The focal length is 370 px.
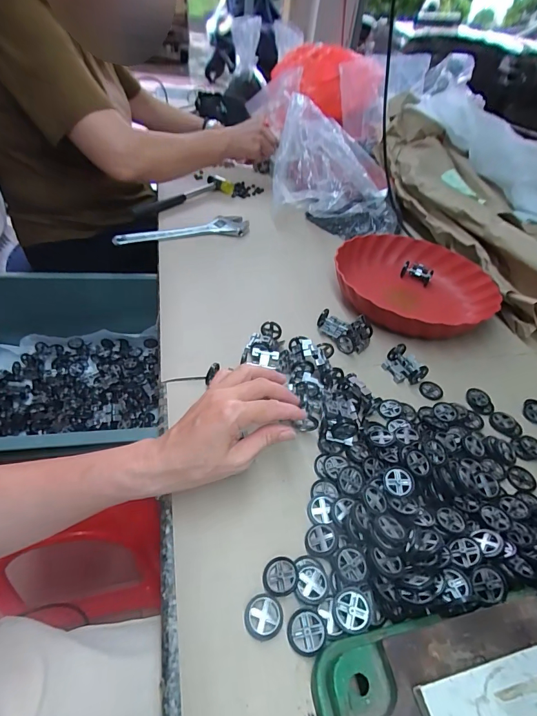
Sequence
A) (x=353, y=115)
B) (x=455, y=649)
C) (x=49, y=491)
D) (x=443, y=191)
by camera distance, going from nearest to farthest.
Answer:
(x=455, y=649)
(x=49, y=491)
(x=443, y=191)
(x=353, y=115)

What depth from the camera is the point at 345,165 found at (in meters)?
0.723

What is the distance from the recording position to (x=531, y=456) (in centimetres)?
40.2

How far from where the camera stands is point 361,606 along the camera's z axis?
275mm

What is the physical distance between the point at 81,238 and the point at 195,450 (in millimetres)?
689

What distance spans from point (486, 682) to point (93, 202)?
0.900 m

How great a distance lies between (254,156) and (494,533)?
0.808 metres

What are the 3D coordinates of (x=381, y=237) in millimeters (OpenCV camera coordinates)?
(199, -212, 658)

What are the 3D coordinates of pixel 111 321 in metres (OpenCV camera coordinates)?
(-0.303, -0.071, 0.722)

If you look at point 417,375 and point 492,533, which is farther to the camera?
point 417,375

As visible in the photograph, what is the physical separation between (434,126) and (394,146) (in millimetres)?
89

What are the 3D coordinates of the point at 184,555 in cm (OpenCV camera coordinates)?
(-6.7, 15.9, 30.0)

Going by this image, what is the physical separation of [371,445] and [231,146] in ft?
2.133

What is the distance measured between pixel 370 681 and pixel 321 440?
0.193 m

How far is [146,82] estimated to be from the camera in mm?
1124

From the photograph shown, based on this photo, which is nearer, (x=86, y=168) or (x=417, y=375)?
(x=417, y=375)

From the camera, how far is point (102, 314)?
712 millimetres

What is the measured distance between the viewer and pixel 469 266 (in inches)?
24.24

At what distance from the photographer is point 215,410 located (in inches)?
11.81

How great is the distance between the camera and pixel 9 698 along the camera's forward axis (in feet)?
1.032

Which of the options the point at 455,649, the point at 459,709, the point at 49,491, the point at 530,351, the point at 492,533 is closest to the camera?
the point at 459,709

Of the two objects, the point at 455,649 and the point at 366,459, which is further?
the point at 366,459

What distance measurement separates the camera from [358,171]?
706 mm
